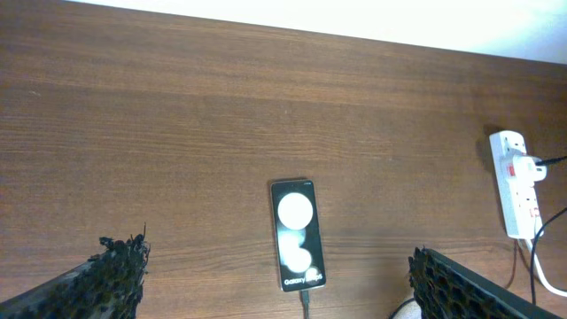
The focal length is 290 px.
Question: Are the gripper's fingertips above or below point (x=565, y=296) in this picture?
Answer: The gripper's fingertips appear above point (x=565, y=296) in the picture.

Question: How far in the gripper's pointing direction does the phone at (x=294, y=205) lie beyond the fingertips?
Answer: Looks like 31.1 centimeters.

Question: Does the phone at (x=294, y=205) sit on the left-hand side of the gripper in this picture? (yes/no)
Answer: no

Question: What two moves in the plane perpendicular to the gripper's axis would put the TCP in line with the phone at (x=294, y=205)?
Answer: It's 1.7 centimeters to the right and 19.5 centimeters down.

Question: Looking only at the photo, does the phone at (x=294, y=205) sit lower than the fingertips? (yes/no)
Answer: No.

